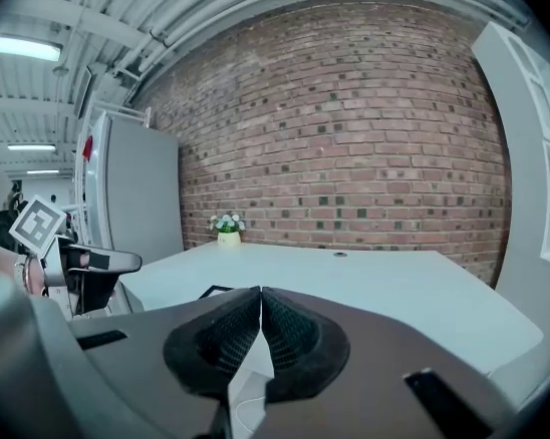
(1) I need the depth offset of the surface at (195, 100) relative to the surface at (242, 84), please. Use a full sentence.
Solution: From the camera, the surface at (195, 100) is more distant than the surface at (242, 84) by 144 mm.
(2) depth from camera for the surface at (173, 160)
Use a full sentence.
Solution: The distance between the camera and the surface at (173, 160) comes out to 910 mm.
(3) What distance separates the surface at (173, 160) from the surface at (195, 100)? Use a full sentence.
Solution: Going straight from the surface at (173, 160) to the surface at (195, 100) covers 532 mm.
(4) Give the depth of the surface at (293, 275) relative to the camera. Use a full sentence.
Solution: From where the picture was taken, the surface at (293, 275) is about 498 mm away.
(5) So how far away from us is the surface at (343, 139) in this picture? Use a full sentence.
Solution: In camera coordinates, the surface at (343, 139) has a depth of 648 mm.
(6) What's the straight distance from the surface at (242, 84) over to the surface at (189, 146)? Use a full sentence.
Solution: From the surface at (242, 84) to the surface at (189, 146) it is 594 mm.
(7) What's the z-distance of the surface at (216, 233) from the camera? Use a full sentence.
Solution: The distance from the camera to the surface at (216, 233) is 988 mm.
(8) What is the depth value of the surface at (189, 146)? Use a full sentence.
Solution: The surface at (189, 146) lies at roughly 983 mm from the camera.
